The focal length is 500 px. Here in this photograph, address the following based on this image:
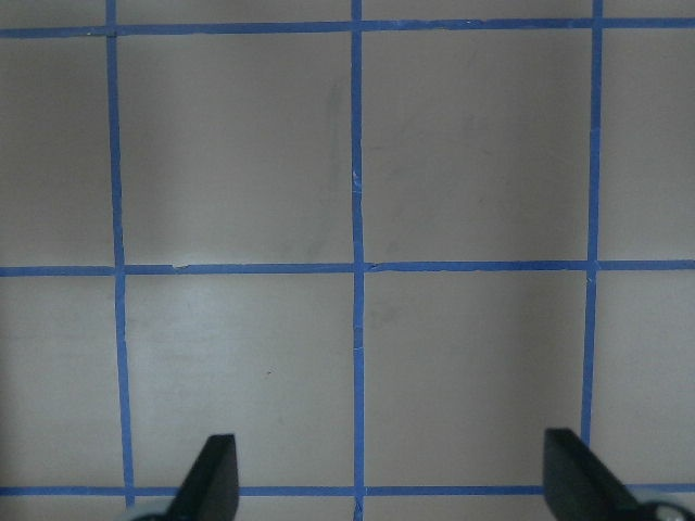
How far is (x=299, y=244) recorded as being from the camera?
512 mm

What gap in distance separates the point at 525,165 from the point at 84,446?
54.1 cm

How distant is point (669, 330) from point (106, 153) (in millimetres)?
599

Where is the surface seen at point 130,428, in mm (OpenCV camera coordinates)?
(-229, 174, 528)

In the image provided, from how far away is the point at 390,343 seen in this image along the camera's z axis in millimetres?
518

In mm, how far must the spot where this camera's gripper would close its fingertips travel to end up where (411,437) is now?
389

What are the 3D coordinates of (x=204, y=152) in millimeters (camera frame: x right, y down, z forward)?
(-145, -110, 506)

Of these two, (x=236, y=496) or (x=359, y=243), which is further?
(x=359, y=243)

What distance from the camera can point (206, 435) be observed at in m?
0.527

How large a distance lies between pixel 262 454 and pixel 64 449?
20.9 centimetres

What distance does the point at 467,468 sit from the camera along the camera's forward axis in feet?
1.727

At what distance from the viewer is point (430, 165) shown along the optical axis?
50.4 centimetres

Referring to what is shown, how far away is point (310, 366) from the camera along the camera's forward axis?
52.1cm

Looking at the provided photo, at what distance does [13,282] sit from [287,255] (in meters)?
0.284

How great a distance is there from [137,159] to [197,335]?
18.9cm

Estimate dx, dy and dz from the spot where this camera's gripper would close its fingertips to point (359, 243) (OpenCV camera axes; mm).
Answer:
(-1, -77, 351)

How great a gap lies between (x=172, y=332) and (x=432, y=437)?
0.291 metres

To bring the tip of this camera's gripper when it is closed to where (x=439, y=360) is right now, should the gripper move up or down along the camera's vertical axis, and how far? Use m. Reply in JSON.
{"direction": "down", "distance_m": 0.044}

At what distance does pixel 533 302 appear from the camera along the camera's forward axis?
51.3cm

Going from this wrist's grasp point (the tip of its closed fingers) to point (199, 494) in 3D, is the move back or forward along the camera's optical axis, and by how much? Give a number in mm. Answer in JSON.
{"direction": "back", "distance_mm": 47}

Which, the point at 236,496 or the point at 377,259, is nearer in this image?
the point at 236,496

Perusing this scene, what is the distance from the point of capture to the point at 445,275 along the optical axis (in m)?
0.512

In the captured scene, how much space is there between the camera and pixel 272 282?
20.27 inches

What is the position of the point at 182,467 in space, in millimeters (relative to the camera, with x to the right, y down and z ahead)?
(-175, 216, 530)
